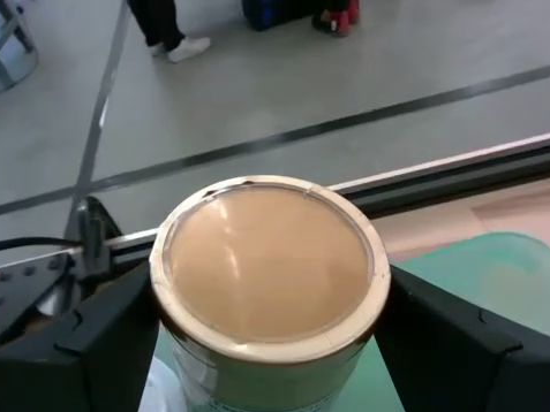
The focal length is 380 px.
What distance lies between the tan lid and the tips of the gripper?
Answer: 2.1 cm
